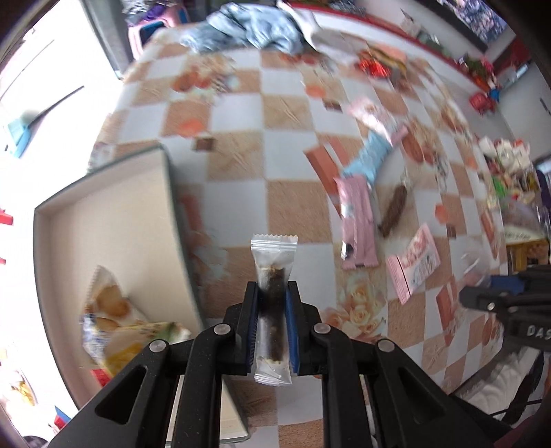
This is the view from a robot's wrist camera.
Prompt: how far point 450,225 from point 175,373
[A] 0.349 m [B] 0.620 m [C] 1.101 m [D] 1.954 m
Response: [A]

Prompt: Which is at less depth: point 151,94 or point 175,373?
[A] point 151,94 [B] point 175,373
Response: [B]

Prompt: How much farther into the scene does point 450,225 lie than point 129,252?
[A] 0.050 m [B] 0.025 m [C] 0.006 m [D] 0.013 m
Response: [A]

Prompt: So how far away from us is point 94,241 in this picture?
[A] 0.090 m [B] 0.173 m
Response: [B]

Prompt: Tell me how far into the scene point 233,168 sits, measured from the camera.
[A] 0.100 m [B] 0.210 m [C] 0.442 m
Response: [B]

